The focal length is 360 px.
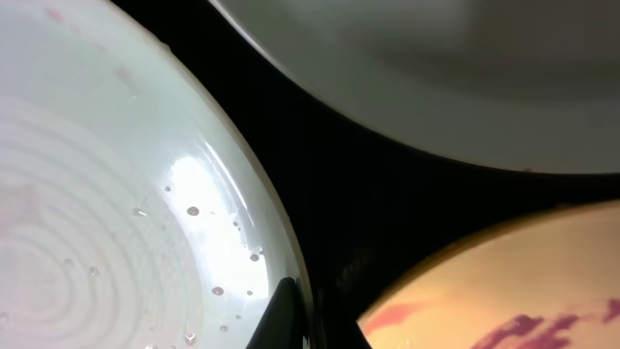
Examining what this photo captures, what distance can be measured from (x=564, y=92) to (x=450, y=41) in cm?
3.0

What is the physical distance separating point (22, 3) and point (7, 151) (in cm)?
4.1

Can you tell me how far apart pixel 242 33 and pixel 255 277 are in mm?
65

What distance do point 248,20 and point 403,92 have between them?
0.038m

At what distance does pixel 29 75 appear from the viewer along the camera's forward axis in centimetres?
9.0

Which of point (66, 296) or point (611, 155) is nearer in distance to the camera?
point (611, 155)

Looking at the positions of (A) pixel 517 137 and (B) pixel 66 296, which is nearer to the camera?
(A) pixel 517 137

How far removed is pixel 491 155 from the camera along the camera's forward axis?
0.084 metres

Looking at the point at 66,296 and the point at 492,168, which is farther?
the point at 66,296

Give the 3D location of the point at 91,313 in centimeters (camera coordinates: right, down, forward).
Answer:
(-7.1, 4.5, 11.4)

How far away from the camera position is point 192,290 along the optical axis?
0.107 meters

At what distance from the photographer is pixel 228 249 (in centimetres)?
10.1

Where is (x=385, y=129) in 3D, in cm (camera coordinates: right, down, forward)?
(1.7, -1.0, 8.3)

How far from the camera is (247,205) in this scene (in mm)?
97

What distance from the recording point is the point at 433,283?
9.5cm

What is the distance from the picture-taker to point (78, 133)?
9.5 cm

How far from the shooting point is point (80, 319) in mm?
115

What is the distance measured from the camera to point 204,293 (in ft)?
0.350

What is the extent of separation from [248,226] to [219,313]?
0.031m

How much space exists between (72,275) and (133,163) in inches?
1.77

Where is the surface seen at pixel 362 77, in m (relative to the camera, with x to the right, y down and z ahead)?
(0.012, -0.022, 0.083)
